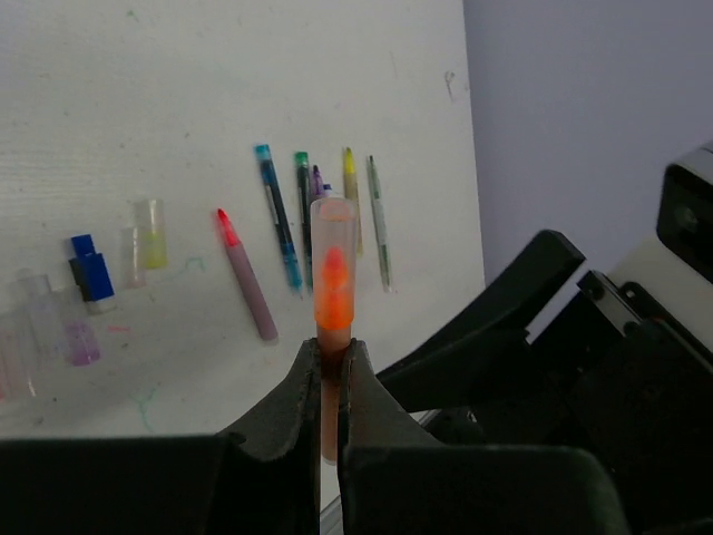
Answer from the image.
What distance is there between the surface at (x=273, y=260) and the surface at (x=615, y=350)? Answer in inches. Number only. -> 9.5
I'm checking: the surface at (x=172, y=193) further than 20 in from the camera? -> no
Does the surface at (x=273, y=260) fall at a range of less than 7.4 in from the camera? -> no
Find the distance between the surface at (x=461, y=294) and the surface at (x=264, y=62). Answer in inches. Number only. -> 17.3
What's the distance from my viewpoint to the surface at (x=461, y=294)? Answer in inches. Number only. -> 25.8
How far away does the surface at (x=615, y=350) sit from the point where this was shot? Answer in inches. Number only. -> 6.4
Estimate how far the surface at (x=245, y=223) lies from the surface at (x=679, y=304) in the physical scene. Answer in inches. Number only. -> 10.2
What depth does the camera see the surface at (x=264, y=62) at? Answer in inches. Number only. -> 13.0
